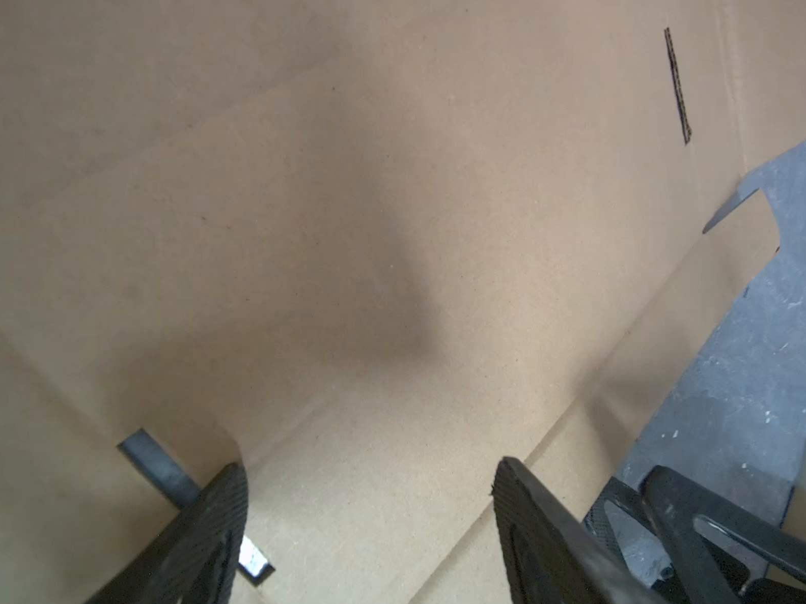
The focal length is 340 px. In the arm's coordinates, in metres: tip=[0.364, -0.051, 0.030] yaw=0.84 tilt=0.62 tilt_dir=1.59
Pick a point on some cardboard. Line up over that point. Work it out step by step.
Cardboard: at (323, 238)
Spot straight below the gripper: (342, 455)
Offset right in the picture ≈ -0.006 m
Offset up in the picture ≈ 0.064 m
Picture right, in the arm's axes = (cos(yaw), sin(yaw)) = (cos(0.84), sin(0.84)) = (0.667, 0.745)
Picture up, in the arm's axes = (-sin(yaw), cos(yaw)) = (-0.745, 0.667)
Move = offset right × picture right + offset up × picture up = -0.006 × (0.667, 0.745) + 0.064 × (-0.745, 0.667) = (-0.052, 0.038) m
New position = tip + move = (0.364, -0.051) + (-0.052, 0.038) = (0.312, -0.013) m
Length of the move = √((-0.052)² + 0.038²) = 0.064 m
Lined up before the move (within 0.02 m)? 0.064 ≥ 0.02, so no
